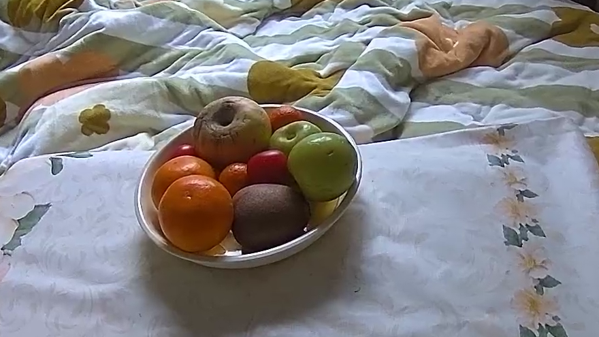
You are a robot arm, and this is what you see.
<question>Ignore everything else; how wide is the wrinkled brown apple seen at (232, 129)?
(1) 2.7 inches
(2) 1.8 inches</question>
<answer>1</answer>
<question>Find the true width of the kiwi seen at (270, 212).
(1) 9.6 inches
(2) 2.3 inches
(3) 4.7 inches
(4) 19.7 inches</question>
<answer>2</answer>
